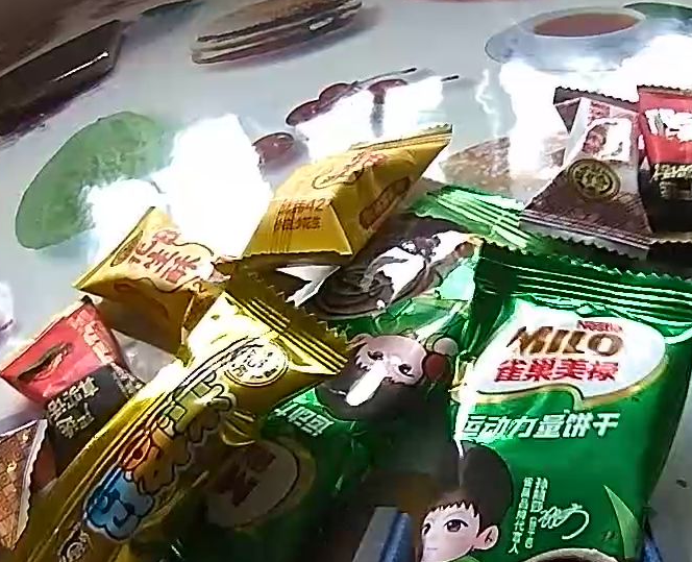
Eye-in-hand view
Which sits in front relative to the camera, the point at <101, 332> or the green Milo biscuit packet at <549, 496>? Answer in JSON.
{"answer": "green Milo biscuit packet at <549, 496>"}
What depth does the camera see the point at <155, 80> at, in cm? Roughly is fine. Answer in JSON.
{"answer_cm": 32}
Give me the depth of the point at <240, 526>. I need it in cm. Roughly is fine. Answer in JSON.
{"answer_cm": 13}
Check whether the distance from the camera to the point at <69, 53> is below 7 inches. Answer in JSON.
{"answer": false}
